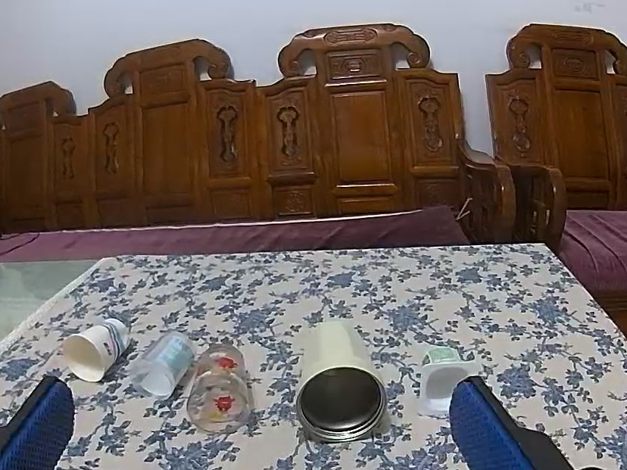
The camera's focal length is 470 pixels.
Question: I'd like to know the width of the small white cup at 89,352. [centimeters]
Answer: 6.1 centimeters wide.

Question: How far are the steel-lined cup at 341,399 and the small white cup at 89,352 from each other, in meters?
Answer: Approximately 0.335 meters.

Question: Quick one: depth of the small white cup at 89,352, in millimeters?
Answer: 583 millimeters from the camera.

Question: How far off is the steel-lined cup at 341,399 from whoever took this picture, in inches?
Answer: The camera is 18.3 inches from the steel-lined cup at 341,399.

